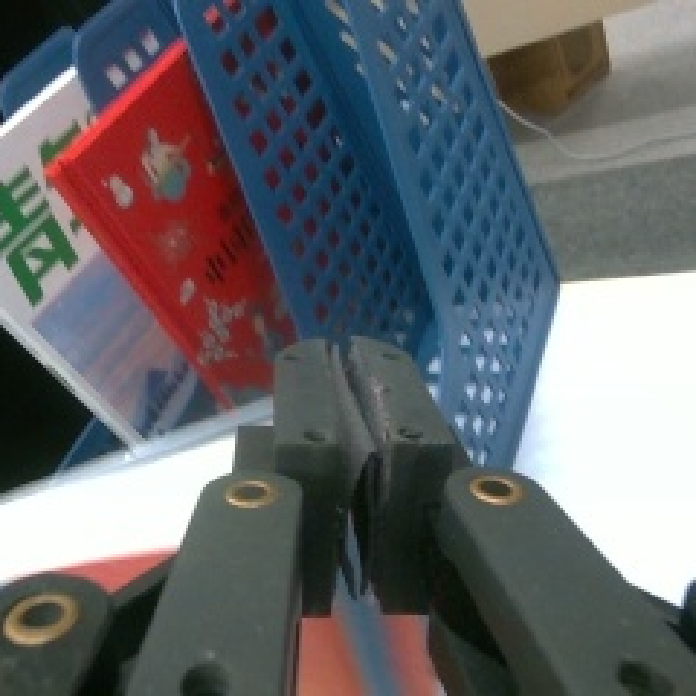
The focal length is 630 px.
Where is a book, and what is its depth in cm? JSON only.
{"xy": [143, 178], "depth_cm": 28.2}
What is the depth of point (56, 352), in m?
0.326
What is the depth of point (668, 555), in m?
0.273
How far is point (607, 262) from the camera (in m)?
1.295
